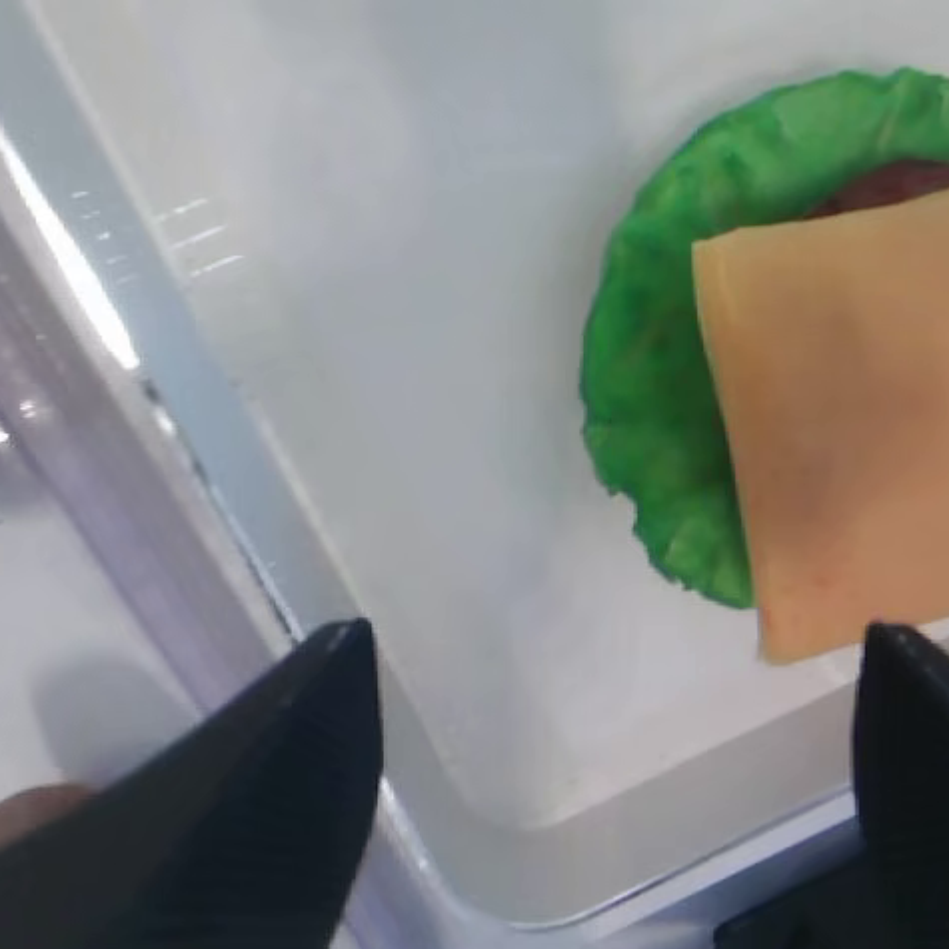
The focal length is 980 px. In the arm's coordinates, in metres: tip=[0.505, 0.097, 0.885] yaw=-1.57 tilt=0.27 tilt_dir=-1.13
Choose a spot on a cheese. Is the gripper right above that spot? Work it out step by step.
Cheese: pixel (932, 398)
Where the gripper would land: (499, 444)
Offset right in the image ≈ 0.077 m
Offset up in the image ≈ 0.016 m
Image right, in the arm's axes = (cos(yaw), sin(yaw)) = (cos(-1.57), sin(-1.57)) = (0.001, -1.000)
Image up, in the arm's axes = (-sin(yaw), cos(yaw)) = (1.000, 0.001)
Move = offset right × image right + offset up × image up = 0.077 × (0.001, -1.000) + 0.016 × (1.000, 0.001) = (0.016, -0.077) m
New position = tip + move = (0.505, 0.097) + (0.016, -0.077) = (0.521, 0.020) m
Distance to move = √(0.016² + (-0.077)²) = 0.079 m
Lined up (within 0.02 m)? 0.079 ≥ 0.02, so no
